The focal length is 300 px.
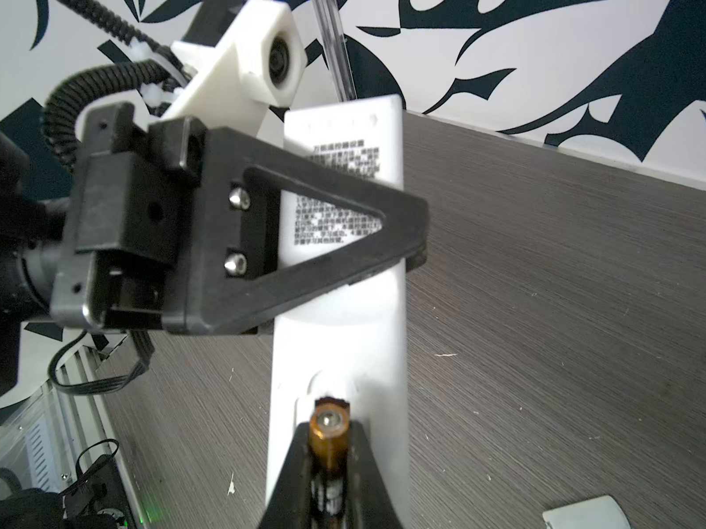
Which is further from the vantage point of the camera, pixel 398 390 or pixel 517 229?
pixel 517 229

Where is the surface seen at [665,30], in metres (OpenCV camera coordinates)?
(0.329, -0.233, 0.348)

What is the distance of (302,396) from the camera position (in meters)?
0.098

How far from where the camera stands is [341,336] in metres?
0.100

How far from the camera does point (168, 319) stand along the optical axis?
8.9cm

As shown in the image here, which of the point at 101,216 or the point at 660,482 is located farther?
the point at 660,482

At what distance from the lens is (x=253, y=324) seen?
0.096 metres

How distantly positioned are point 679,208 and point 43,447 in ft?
3.026

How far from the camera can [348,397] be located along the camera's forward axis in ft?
0.315

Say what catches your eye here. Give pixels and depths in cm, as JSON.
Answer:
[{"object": "battery", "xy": [328, 428], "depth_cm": 7.7}, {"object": "remote", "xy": [349, 329], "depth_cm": 10.0}]

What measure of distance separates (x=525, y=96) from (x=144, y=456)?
28.96 inches

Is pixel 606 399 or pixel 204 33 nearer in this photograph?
pixel 204 33

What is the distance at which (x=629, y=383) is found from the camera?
0.308 metres

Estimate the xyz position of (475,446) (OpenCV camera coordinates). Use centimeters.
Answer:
(12.3, 17.3, 30.9)

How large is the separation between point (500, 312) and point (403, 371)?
1.027ft

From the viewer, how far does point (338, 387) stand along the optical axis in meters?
0.097

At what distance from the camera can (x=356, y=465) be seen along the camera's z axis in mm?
72

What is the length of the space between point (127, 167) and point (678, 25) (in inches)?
20.46
